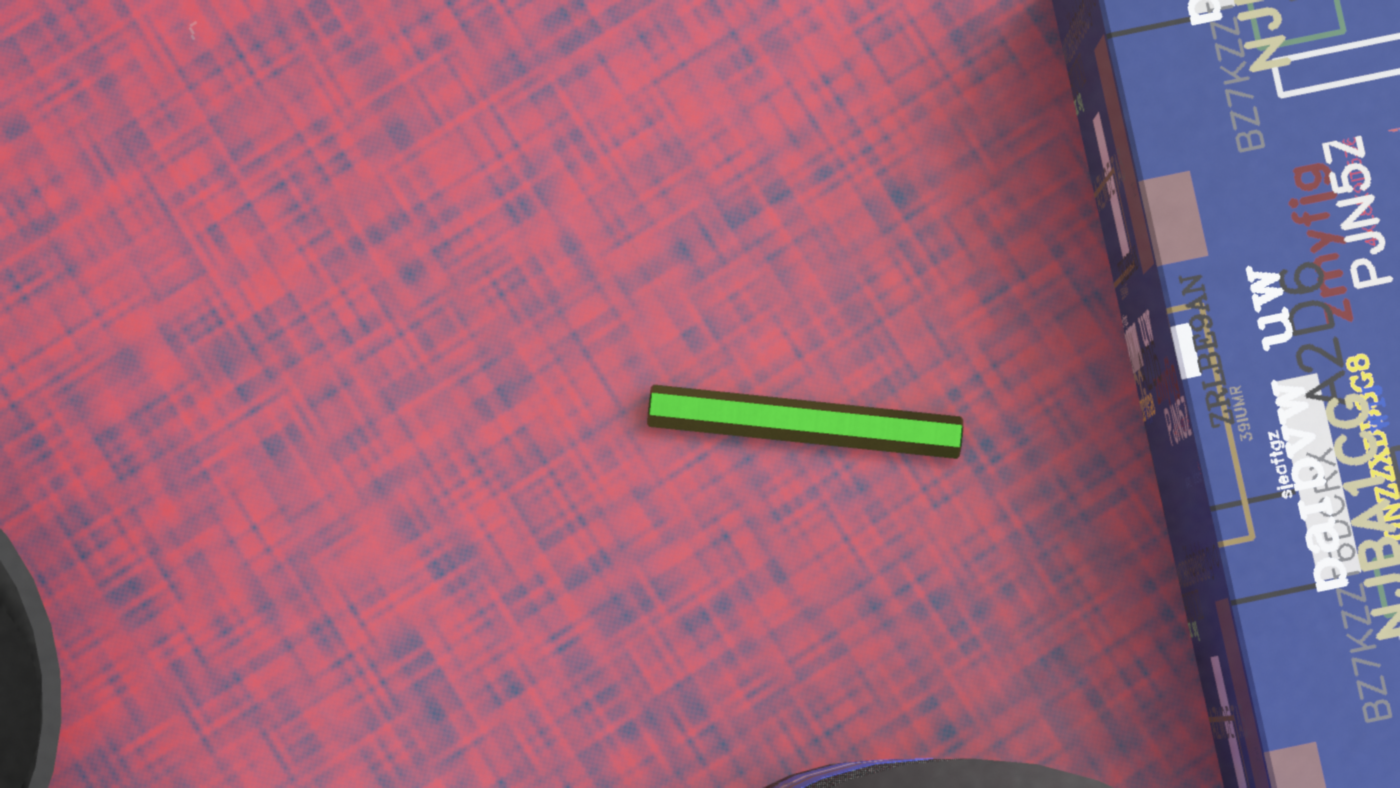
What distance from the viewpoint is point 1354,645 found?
0.627m

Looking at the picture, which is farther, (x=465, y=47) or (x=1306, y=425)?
(x=465, y=47)

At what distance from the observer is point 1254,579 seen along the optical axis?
62.8 centimetres

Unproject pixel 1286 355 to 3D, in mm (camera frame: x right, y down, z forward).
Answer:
(99, -6, 631)

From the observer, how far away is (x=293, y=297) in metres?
0.690

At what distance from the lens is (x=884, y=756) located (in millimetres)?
683

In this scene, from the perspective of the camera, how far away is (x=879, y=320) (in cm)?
69.0

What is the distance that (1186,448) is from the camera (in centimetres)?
64.2

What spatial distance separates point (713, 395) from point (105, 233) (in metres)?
0.116

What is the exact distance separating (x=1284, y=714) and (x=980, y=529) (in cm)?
8.2

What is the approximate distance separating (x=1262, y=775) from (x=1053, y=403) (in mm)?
90

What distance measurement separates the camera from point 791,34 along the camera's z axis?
695mm

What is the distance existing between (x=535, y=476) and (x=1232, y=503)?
0.435 ft

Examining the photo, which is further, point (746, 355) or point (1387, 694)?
point (746, 355)

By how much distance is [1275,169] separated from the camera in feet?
2.082

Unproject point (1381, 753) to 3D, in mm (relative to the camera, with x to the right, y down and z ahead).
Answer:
(113, 60, 625)

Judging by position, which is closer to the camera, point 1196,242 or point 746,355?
point 1196,242

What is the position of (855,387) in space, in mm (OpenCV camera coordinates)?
(29, -1, 689)

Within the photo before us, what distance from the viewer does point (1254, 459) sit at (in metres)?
0.630

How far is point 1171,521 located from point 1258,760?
60 mm

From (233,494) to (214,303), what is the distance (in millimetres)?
35
